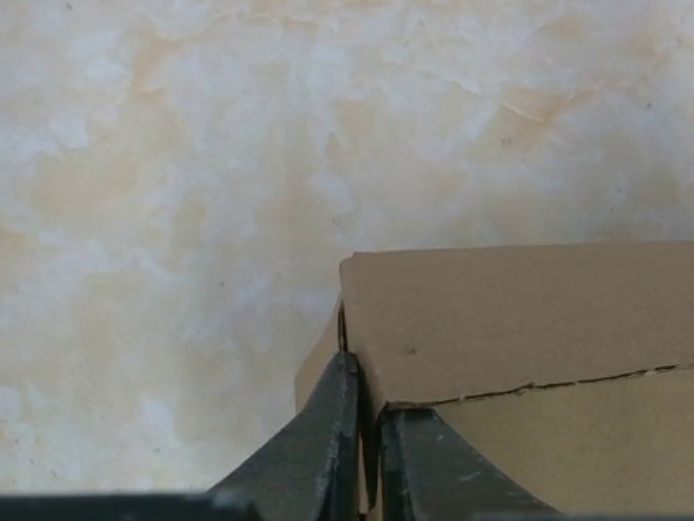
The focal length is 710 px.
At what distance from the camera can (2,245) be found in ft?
1.08

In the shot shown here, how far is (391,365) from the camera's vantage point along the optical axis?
135 millimetres

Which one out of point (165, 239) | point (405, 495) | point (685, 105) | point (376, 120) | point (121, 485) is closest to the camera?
point (405, 495)

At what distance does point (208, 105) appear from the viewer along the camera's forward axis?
356 mm

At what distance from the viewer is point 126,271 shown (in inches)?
13.14

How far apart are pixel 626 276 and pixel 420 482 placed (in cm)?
10.8

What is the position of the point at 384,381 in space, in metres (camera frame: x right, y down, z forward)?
(0.007, 0.022, 0.126)

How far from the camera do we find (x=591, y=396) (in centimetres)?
14.6

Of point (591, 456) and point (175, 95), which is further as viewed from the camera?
point (175, 95)

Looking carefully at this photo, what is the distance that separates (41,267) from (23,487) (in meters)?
0.10

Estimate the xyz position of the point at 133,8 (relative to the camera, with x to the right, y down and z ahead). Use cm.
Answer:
(-10.7, -12.7, 36.3)

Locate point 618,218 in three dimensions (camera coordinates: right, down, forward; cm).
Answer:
(14.4, -2.2, 36.9)

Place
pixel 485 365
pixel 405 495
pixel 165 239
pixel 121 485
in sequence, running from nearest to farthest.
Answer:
pixel 405 495 < pixel 485 365 < pixel 121 485 < pixel 165 239

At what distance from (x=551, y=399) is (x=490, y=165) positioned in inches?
9.38

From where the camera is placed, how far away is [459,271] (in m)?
0.17

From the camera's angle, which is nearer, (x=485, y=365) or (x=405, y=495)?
(x=405, y=495)

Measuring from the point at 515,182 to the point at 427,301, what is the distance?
0.748 ft

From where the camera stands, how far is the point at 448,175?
1.190 ft

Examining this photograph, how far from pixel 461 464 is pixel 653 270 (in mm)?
106

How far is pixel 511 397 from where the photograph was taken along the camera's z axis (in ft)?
0.46

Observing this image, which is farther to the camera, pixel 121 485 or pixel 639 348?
pixel 121 485

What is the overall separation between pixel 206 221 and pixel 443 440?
262mm

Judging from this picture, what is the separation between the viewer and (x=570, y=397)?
0.14 m
